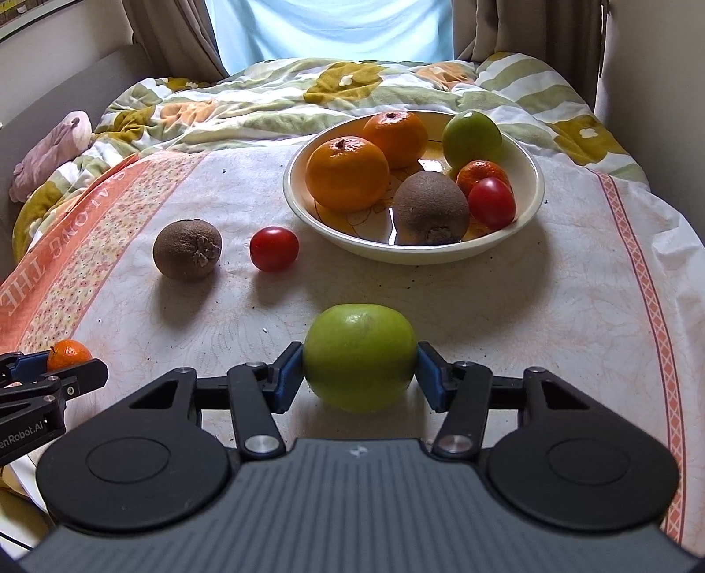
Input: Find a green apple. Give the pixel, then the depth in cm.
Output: <360, 357>, 11.6 centimeters
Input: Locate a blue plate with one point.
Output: No blue plate in view
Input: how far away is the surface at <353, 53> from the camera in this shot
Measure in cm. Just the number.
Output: 126.9
